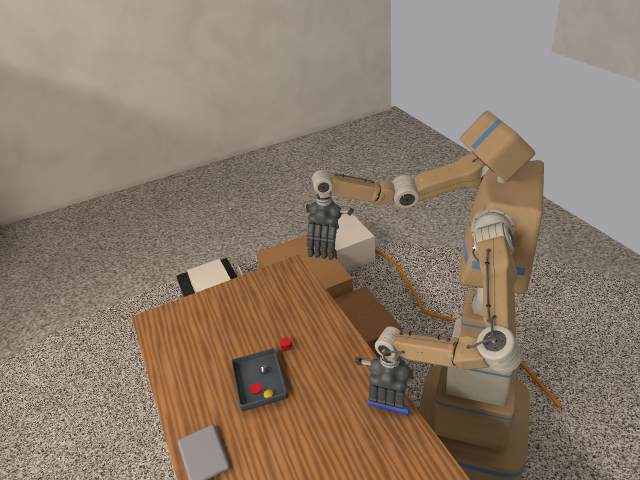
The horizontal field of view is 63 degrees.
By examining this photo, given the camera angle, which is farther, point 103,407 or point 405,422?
point 103,407

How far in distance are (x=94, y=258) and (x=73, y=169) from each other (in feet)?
3.296

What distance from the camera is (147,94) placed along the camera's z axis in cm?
455.6

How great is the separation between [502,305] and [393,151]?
375.8cm

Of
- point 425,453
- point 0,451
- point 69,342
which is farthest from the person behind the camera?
point 69,342

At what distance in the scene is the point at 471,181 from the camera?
1953 millimetres

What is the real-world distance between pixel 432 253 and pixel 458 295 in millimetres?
454

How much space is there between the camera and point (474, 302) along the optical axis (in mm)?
2069

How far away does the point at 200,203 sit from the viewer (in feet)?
15.078

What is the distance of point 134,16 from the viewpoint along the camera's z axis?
419.6cm

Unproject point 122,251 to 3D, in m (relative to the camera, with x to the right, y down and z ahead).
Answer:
(-1.554, 0.091, 4.138)

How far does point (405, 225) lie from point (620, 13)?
3883mm

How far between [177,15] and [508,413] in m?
3.877

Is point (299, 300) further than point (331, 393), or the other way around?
point (299, 300)

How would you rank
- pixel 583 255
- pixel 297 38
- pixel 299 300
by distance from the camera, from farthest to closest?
pixel 297 38, pixel 583 255, pixel 299 300

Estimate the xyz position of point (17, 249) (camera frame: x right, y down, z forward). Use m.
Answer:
(-2.466, 0.077, 4.286)

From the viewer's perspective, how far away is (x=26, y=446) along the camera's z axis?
2821 millimetres

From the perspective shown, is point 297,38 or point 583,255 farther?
point 297,38

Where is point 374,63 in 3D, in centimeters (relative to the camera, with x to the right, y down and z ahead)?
(55.9, -180.9, 539.0)

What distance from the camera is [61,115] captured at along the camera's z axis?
434.0 cm

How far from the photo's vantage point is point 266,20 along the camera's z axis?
15.337 feet

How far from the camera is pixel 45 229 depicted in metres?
4.485

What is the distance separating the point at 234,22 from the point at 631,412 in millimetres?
4076
